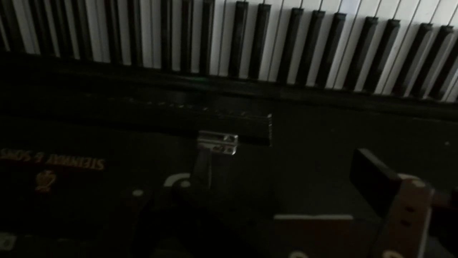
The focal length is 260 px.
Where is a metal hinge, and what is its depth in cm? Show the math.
Location: (218, 143)
Edge pixels: (196, 139), (238, 145)
Size in pixels = √((238 − 196)² + (145 − 139)²) = 42 px
True size ≈ 4.7 cm
Depth = focal length × true size / size in pixels = 260 × 4.7 / 42 = 29.1 cm
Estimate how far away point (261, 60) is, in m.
0.36
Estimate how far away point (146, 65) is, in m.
0.37
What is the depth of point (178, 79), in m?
0.36
